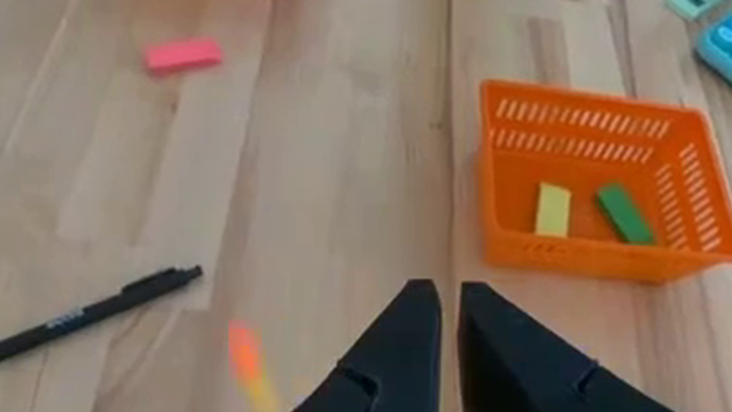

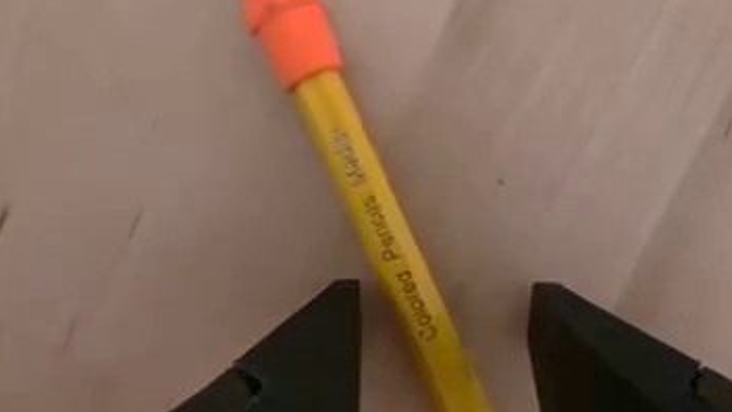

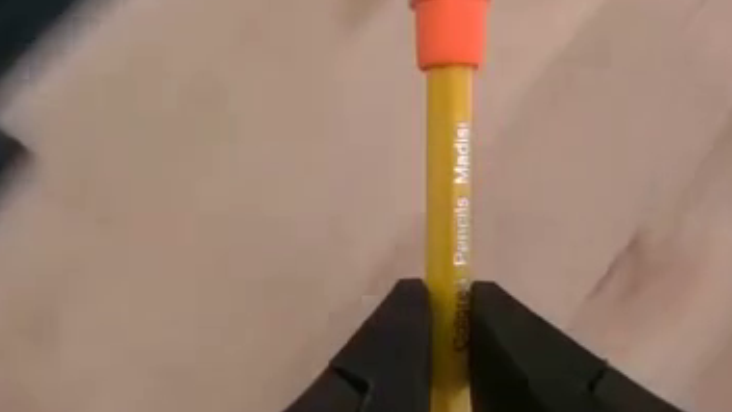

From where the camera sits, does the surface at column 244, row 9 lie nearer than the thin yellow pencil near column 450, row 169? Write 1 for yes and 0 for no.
0
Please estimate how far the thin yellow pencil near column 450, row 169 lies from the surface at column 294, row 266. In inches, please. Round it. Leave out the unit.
3
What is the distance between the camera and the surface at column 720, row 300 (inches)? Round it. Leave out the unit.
7
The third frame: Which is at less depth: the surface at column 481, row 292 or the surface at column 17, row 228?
surface at column 481, row 292
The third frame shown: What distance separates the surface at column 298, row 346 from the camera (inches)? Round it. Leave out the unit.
6
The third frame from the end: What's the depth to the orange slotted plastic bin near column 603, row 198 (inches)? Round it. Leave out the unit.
18
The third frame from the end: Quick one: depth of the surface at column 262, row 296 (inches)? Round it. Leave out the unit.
15
